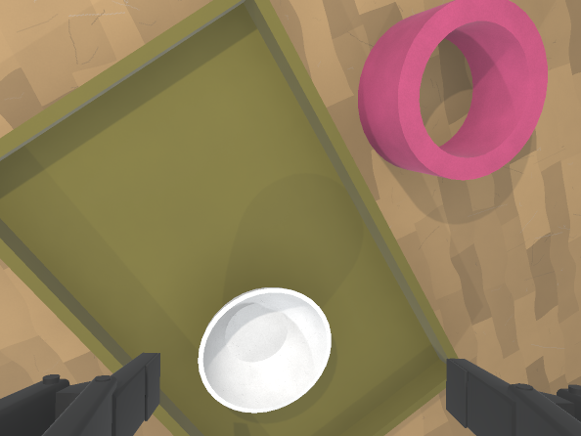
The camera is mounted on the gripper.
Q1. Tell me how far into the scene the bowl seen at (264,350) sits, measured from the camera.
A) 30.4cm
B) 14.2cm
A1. A

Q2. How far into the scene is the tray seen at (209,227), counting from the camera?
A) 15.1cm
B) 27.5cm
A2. B

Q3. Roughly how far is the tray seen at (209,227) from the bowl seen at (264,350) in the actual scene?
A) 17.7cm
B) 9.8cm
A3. B

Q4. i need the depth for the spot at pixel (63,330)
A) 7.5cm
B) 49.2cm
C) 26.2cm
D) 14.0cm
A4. C

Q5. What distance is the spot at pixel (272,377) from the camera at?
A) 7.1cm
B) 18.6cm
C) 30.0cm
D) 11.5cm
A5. C

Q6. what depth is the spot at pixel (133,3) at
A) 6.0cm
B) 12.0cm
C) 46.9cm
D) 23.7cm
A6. D

